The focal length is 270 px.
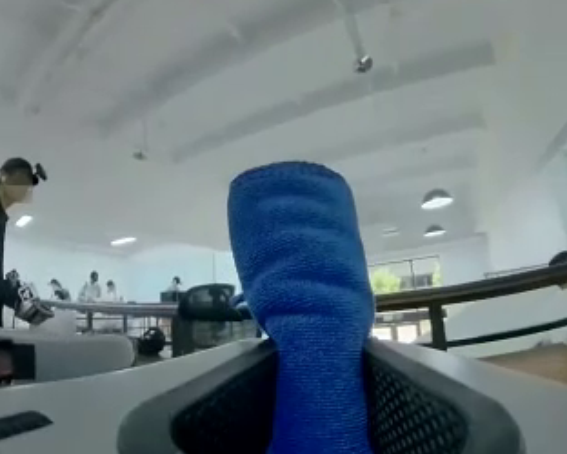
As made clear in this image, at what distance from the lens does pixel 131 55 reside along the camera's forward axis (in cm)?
252.7

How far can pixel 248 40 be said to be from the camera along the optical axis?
8.420 feet

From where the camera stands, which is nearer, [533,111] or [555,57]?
[555,57]

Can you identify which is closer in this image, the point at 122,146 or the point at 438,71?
the point at 438,71

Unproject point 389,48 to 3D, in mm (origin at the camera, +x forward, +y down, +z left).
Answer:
(2664, -2101, -1207)

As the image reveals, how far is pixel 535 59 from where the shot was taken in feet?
5.50

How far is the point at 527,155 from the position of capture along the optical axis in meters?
2.52

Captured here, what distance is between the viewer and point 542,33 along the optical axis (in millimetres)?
1405

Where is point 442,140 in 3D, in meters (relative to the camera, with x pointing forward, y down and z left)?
(4.305, -1.555, -2.868)

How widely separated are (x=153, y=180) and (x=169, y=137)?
4.312ft

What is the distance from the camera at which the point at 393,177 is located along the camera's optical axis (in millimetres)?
5528

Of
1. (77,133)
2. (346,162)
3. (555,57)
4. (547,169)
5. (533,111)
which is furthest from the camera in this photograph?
(346,162)

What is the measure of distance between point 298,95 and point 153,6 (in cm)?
209.1

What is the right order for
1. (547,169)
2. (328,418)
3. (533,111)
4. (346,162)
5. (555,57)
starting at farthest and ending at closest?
(346,162) → (547,169) → (533,111) → (555,57) → (328,418)

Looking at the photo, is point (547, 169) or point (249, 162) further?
point (249, 162)

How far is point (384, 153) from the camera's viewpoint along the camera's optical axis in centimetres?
480.0

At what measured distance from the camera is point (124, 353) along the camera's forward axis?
0.15 m

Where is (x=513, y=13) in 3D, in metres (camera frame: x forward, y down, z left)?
(1.705, -2.152, -2.272)

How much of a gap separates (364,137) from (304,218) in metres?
4.77

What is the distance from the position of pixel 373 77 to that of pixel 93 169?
4924mm

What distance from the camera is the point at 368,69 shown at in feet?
6.80

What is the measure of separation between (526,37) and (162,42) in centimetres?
372.7

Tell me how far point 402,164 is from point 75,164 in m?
6.17
